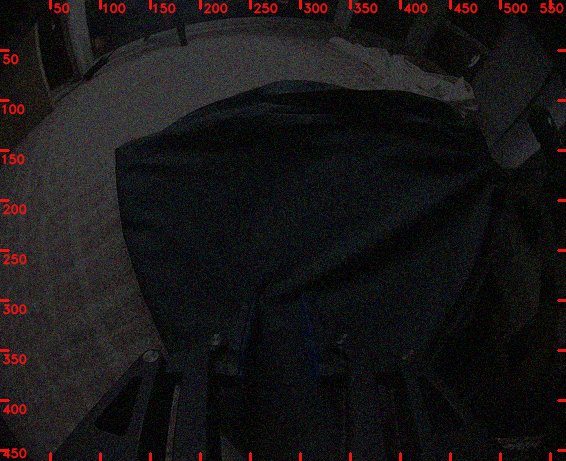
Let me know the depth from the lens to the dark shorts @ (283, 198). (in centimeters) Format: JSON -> {"answer_cm": 15.3}
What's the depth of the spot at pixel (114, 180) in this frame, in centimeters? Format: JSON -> {"answer_cm": 19.6}
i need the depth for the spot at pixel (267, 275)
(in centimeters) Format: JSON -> {"answer_cm": 12.9}
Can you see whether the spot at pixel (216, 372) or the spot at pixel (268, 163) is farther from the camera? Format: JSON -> {"answer": "spot at pixel (268, 163)"}
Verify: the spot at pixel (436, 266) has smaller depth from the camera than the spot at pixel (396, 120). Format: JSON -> {"answer": true}
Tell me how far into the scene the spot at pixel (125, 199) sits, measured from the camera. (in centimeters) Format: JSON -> {"answer_cm": 13.5}
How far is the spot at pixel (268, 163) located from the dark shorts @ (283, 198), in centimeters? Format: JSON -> {"answer_cm": 3.2}
